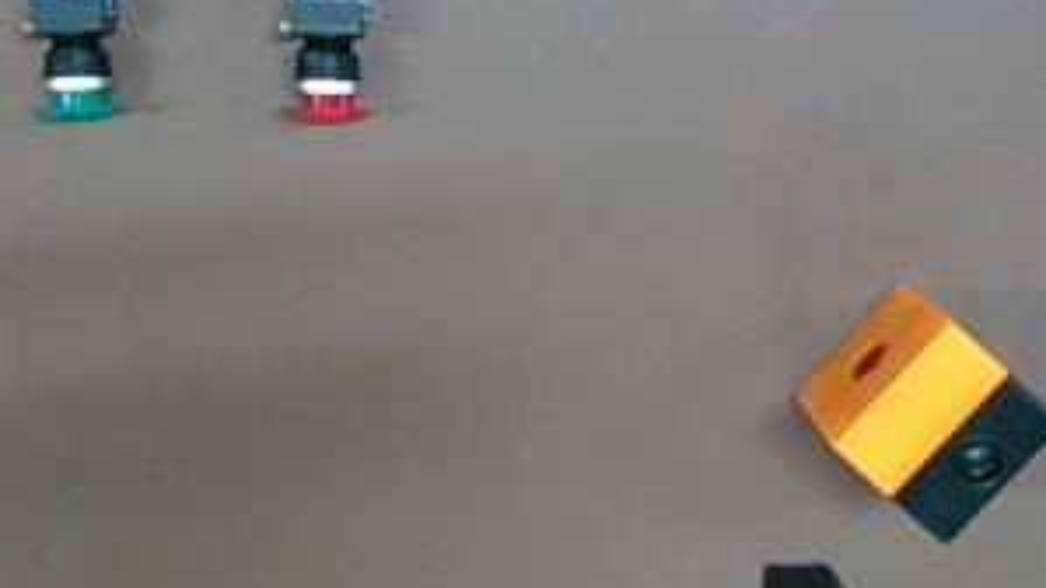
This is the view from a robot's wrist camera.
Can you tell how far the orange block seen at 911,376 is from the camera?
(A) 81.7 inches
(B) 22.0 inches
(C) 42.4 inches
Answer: B
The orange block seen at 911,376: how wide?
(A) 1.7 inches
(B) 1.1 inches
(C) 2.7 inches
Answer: C
